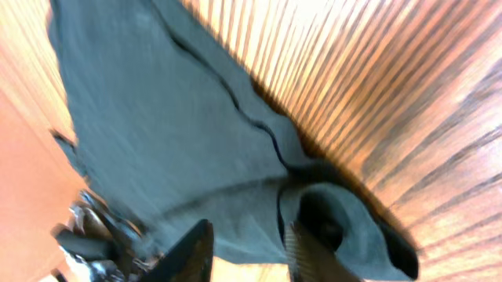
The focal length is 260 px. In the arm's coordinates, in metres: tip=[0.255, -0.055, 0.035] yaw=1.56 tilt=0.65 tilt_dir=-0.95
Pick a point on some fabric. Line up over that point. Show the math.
Fabric: pixel (189, 153)
Going straight down, the gripper lands at: (296, 159)
Offset right in the image ≈ -0.079 m
Offset up in the image ≈ -0.048 m (as if seen from straight overhead; perspective puts the point's pixel above the landing spot)
Image right, in the arm's axes = (cos(yaw), sin(yaw)) = (cos(1.56), sin(1.56)) = (0.011, 1.000)
Image up, in the arm's axes = (-sin(yaw), cos(yaw)) = (-1.000, 0.011)
Move = offset right × image right + offset up × image up = -0.079 × (0.011, 1.000) + (-0.048) × (-1.000, 0.011) = (0.047, -0.080) m
New position = tip + move = (0.255, -0.055) + (0.047, -0.080) = (0.302, -0.135) m
Length of the move = √(0.047² + (-0.080)²) = 0.093 m
Already lined up (within 0.02 m)? 0.093 ≥ 0.02, so no
